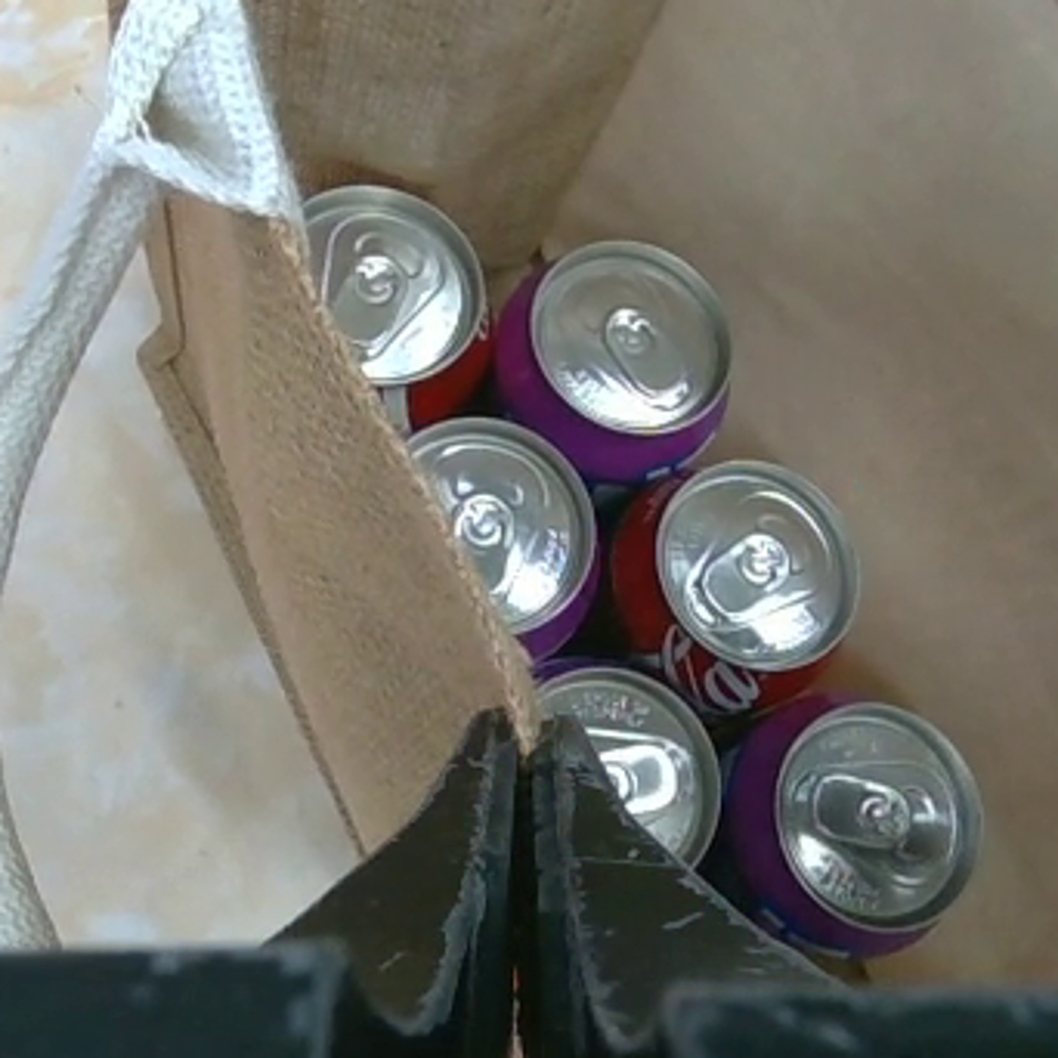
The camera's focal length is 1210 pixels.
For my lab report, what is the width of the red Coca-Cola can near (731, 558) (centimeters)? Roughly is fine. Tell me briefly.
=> roughly 6 cm
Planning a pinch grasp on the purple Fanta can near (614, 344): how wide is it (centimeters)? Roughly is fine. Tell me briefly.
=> 6 cm wide.
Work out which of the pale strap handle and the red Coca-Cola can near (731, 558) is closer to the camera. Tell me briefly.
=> Going with the pale strap handle.
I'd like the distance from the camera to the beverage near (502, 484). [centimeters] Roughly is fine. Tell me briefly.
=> About 29 cm.
